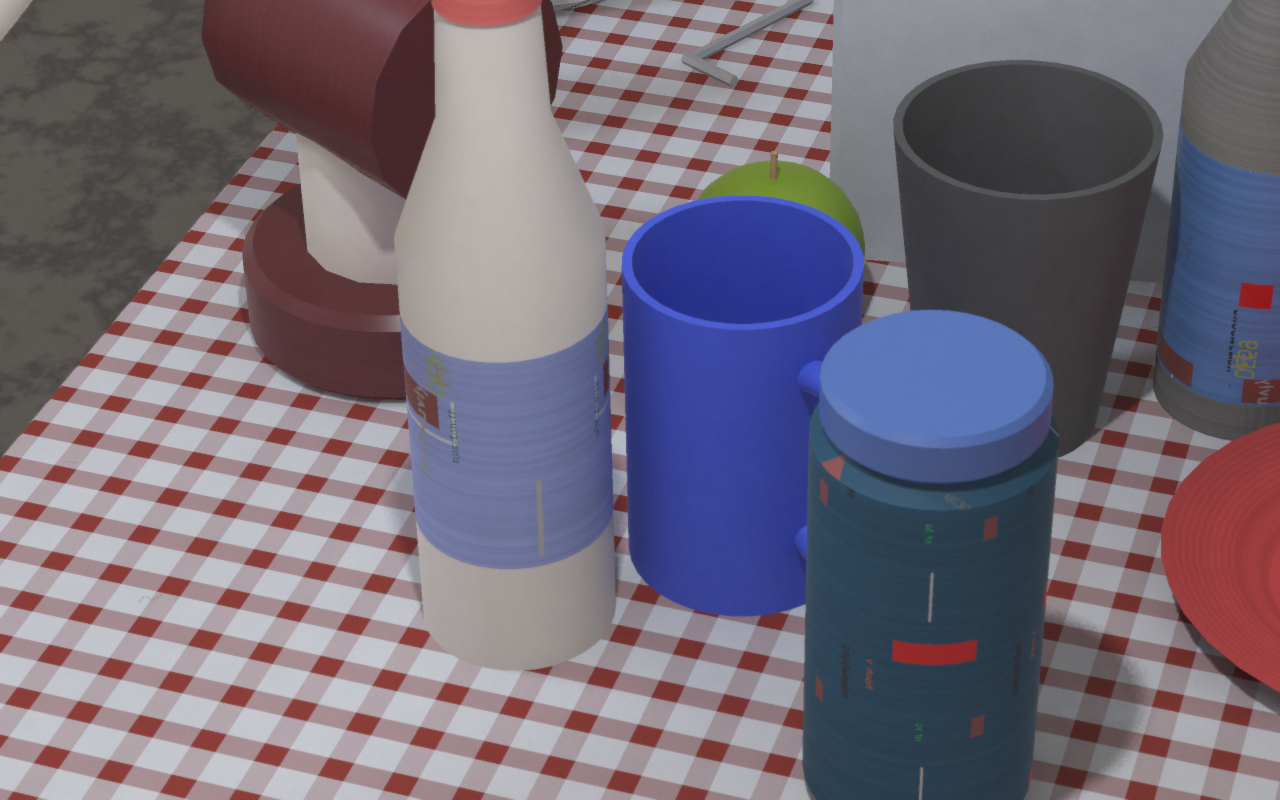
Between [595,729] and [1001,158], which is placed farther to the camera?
[1001,158]

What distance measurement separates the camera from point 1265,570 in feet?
3.068

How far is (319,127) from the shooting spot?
3.194 ft

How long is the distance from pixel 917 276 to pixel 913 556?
0.201m

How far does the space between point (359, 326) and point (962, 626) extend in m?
0.288

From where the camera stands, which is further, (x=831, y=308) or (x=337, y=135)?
(x=337, y=135)

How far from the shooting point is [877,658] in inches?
31.63

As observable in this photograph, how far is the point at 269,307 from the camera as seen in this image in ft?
3.344

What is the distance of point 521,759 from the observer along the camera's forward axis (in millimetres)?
879

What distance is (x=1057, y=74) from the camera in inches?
38.44

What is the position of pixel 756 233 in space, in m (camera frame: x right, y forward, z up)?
(0.036, 0.927, 0.051)

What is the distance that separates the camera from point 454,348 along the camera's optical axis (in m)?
0.843

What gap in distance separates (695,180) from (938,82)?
0.590 feet

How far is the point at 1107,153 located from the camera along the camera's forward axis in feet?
3.203

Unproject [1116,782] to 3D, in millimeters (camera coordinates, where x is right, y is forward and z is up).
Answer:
(138, 867, -110)

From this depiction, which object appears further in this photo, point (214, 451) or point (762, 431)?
point (214, 451)

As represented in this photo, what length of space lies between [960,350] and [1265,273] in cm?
20.3
